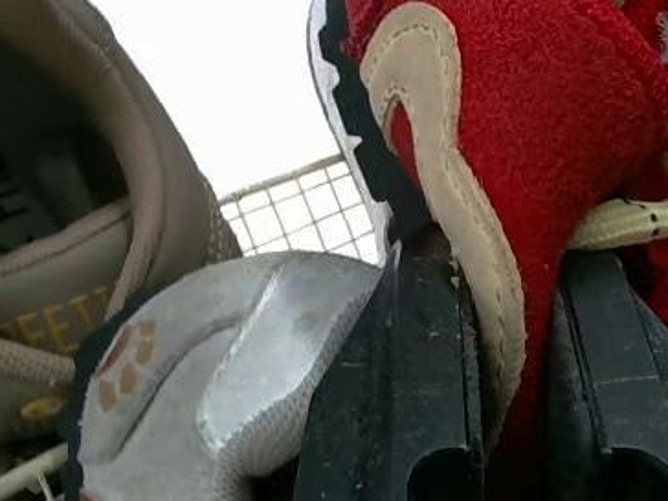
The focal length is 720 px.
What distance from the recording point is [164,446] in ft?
0.381

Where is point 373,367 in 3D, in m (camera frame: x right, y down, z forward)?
(0.004, 0.011, 0.070)

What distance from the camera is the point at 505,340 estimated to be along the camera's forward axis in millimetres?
72

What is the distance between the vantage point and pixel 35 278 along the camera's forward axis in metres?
0.158

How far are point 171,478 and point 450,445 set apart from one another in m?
0.063

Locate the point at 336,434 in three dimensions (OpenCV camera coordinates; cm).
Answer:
(0.0, 1.6, 6.6)

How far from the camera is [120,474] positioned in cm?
12.1

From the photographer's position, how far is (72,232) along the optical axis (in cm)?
16.1

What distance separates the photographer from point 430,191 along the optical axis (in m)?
0.081

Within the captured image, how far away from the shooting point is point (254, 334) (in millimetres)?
116

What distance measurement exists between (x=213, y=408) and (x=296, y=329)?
1.7cm

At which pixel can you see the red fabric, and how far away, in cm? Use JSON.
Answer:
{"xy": [545, 26], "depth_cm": 7.1}

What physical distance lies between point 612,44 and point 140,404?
93mm

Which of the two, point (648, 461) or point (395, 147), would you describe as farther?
point (395, 147)

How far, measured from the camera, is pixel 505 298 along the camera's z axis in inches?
2.82

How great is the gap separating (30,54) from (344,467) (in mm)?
126

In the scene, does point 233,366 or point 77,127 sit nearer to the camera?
point 233,366

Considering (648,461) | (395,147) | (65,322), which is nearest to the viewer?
(648,461)
